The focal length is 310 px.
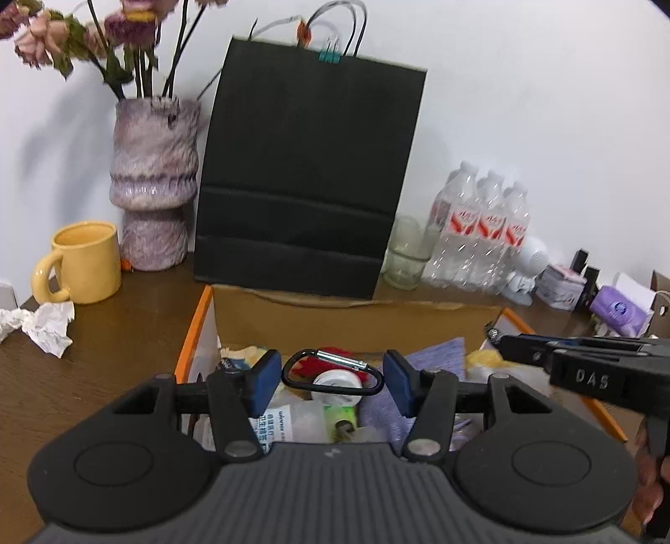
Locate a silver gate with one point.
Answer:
(342,360)

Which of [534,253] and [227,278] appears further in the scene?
[534,253]

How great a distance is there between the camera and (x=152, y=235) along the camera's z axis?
377 mm

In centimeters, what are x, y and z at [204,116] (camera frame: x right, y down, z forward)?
(-19.1, -24.1, 38.8)

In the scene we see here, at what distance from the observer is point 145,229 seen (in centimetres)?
36.9

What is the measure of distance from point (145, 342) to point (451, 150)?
53.5 centimetres

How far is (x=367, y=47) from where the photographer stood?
39.2 centimetres

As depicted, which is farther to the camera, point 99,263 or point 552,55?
point 552,55

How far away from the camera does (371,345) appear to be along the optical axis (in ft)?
1.04

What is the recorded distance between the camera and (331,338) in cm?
30.6

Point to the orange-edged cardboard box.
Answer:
[419,318]

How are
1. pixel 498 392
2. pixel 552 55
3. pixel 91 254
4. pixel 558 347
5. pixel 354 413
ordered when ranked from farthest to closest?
pixel 552 55 → pixel 91 254 → pixel 354 413 → pixel 558 347 → pixel 498 392

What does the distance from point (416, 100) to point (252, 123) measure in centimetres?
20.3

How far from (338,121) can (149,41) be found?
0.25 metres

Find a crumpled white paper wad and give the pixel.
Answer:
[44, 324]

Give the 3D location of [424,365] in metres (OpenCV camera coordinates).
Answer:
(0.076, 0.072, 0.250)

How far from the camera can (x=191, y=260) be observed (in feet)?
1.48

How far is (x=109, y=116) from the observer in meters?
0.38

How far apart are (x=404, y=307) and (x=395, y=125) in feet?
0.73

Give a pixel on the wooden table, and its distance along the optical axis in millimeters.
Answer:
[126, 331], 278 millimeters

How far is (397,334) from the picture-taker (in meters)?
0.32
